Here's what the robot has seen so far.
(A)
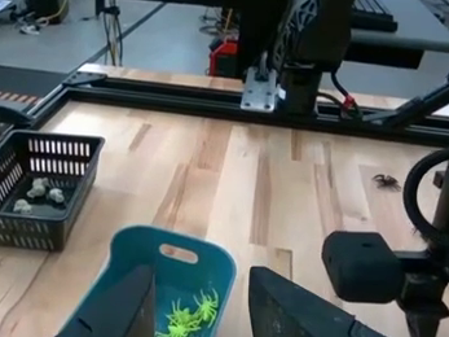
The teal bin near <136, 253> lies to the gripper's left.
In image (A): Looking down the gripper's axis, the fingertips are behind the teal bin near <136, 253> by 22 cm.
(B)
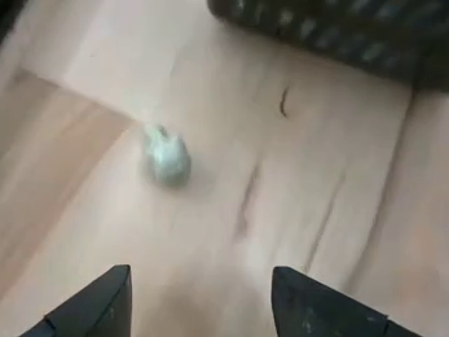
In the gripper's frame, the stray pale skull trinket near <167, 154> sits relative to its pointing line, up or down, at 3 cm up.
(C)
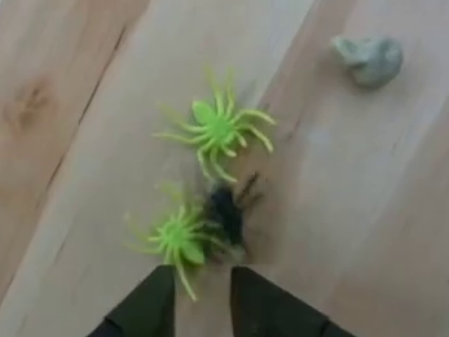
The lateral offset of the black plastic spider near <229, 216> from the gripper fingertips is 1 cm to the right.
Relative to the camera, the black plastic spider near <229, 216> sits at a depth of 13 cm.
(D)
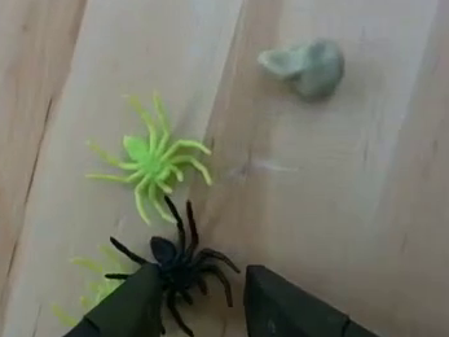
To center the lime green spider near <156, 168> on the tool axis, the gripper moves 1 cm to the left and 3 cm up.
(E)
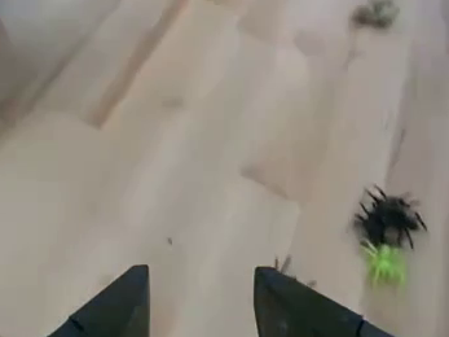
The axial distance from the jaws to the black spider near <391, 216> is 14 cm.
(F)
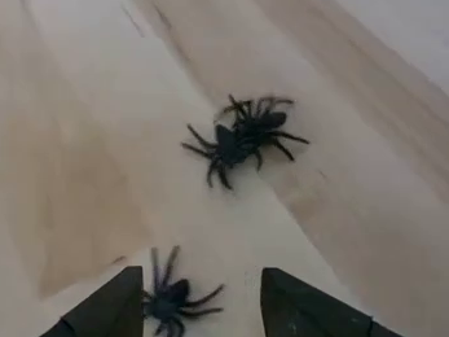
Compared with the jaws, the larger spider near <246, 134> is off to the right.
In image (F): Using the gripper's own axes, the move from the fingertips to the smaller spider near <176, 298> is 1 cm to the left, 2 cm down and 2 cm forward.
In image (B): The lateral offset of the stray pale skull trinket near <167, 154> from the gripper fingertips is 1 cm to the left.
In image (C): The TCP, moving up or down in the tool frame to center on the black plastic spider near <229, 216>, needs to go 1 cm up.
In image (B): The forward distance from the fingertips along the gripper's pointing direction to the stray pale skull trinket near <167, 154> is 3 cm.
